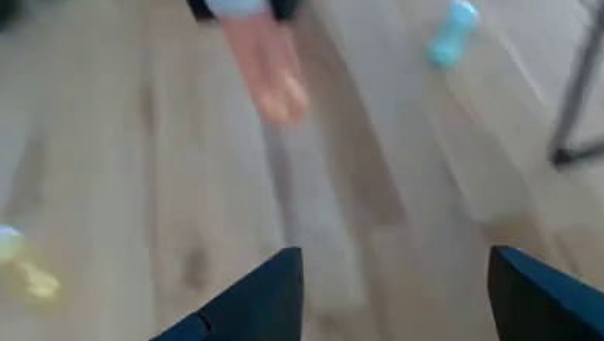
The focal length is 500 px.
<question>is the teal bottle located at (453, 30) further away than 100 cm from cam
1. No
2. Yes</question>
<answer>1</answer>
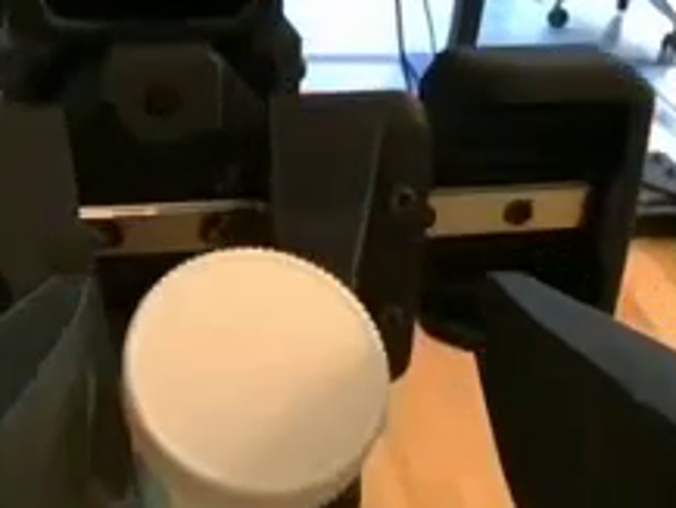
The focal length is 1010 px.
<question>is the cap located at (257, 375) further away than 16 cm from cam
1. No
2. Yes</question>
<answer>1</answer>
